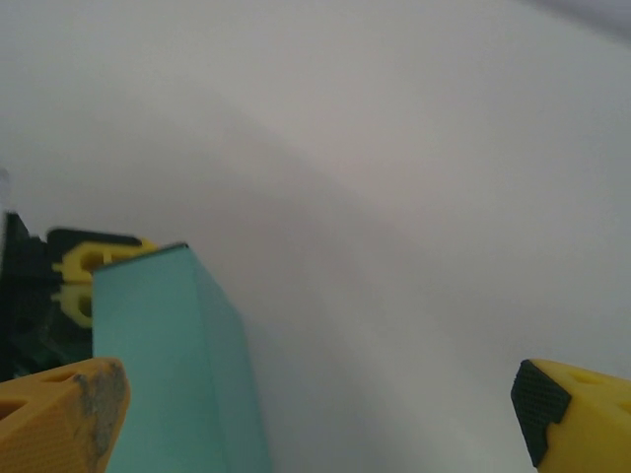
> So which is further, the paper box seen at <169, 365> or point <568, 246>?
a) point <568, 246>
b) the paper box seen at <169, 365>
a
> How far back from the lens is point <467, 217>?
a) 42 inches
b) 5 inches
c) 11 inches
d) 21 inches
c
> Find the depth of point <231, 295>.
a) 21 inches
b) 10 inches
b
